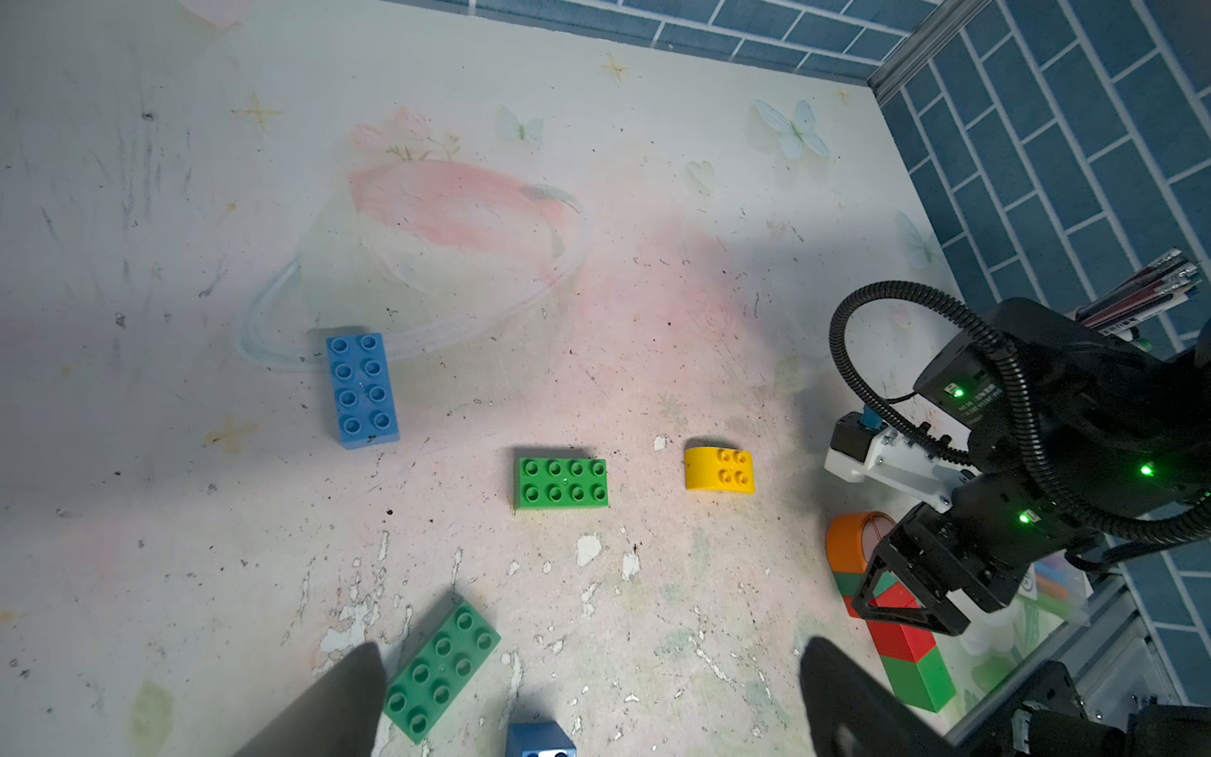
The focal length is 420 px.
more remote of the yellow brick at (716, 469) and the blue square brick at (359, 374) = the yellow brick
the blue square brick at (359, 374) real-world length = 0.066 m
point-to-point distance the yellow brick at (716, 469)–the blue square brick at (359, 374) = 0.263 m
